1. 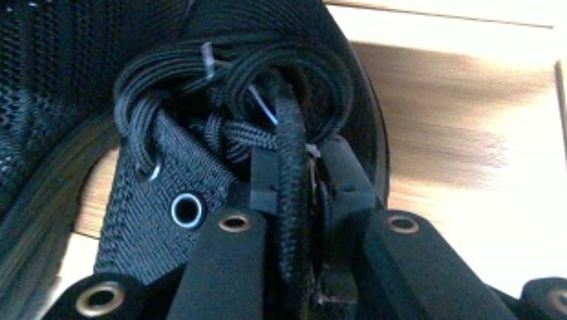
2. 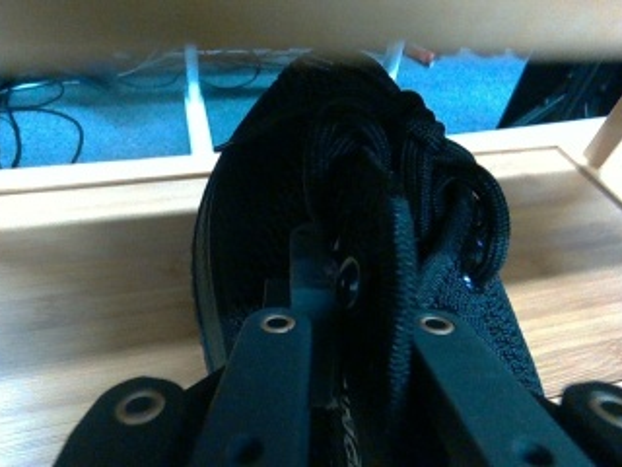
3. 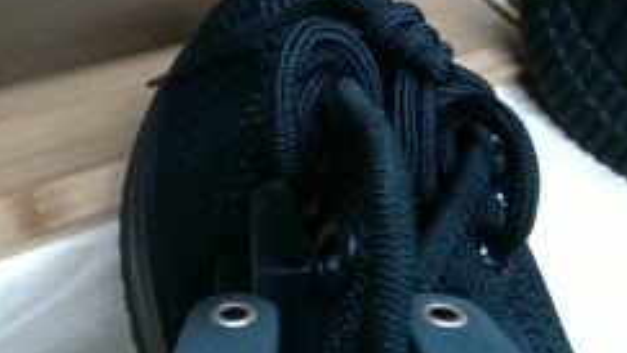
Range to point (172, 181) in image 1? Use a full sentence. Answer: The distance from the camera to point (172, 181) in image 1 comes out to 4.1 inches.
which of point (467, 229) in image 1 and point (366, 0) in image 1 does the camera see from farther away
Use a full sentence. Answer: Of the pair point (467, 229) in image 1 and point (366, 0) in image 1, the one farther out is point (366, 0) in image 1.
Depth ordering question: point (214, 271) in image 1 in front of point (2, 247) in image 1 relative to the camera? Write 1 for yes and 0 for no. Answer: 1
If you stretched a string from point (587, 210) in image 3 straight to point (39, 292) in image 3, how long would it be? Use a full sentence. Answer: A string stretched from point (587, 210) in image 3 to point (39, 292) in image 3 would measure 9.5 inches.
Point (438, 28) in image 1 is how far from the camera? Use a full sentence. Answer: In camera coordinates, point (438, 28) in image 1 has a depth of 9.7 inches.
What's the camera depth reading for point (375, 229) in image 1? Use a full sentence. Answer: The range from the camera to point (375, 229) in image 1 is 2.9 inches.
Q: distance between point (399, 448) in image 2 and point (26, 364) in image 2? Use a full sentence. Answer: From point (399, 448) in image 2 to point (26, 364) in image 2 it is 7.3 inches.
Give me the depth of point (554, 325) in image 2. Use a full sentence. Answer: From where the picture was taken, point (554, 325) in image 2 is about 9.5 inches away.
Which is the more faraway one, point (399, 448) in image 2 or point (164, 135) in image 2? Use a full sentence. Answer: Out of point (399, 448) in image 2 and point (164, 135) in image 2, the one further from the camera is point (164, 135) in image 2.
